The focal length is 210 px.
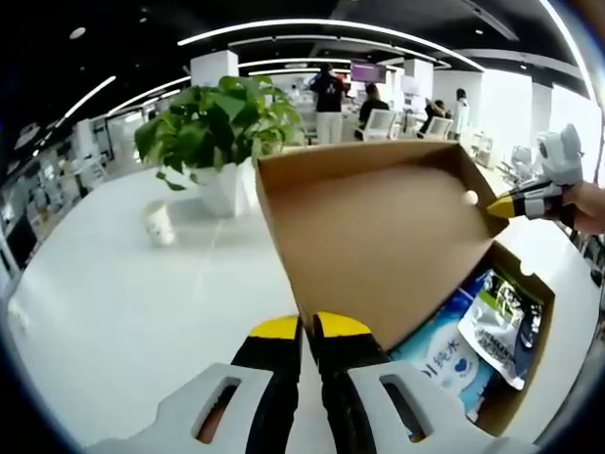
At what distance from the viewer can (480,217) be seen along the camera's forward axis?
0.671ft

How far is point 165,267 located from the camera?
33.0cm

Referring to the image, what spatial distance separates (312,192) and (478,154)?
4.966 meters

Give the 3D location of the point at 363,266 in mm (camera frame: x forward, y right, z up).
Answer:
(163, 50, -32)

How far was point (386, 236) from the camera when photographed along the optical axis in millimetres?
181

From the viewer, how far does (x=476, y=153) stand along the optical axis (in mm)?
3105

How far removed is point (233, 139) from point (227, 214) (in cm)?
17.9

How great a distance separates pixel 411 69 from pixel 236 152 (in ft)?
20.241

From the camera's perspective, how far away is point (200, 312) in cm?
25.8

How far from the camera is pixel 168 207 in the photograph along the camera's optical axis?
20.49 inches

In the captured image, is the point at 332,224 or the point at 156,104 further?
the point at 156,104

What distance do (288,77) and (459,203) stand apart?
20.030 feet

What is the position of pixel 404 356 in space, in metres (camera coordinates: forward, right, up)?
(0.152, 0.096, -0.124)

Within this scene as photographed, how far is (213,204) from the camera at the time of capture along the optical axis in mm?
430

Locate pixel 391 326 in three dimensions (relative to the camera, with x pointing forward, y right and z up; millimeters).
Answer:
(139, 68, -78)

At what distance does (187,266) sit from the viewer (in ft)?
1.096

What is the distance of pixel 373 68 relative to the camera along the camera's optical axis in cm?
230.0

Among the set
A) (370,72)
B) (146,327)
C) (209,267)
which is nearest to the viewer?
(146,327)

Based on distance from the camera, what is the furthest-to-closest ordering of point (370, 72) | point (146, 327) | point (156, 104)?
point (156, 104) → point (370, 72) → point (146, 327)

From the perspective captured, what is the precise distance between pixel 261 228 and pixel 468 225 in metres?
0.365

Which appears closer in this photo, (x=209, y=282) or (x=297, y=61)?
(x=209, y=282)

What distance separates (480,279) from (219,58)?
546.8 cm

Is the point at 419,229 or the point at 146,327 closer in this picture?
the point at 419,229
